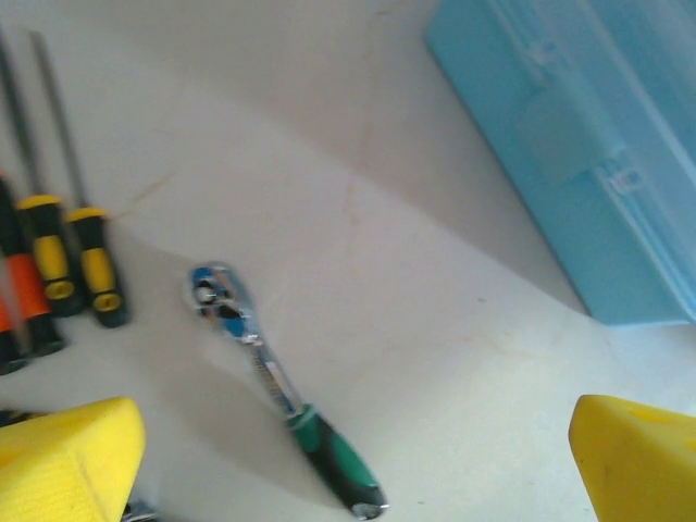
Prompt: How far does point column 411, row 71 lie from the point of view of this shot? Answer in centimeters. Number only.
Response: 29.7

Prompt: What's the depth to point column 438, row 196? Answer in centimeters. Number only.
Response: 27.7

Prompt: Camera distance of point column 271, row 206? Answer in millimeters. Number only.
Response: 247

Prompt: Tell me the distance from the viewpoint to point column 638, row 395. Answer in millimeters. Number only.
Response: 280

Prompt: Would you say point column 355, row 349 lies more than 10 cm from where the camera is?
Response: yes

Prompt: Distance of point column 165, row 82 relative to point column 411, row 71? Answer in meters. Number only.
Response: 0.161

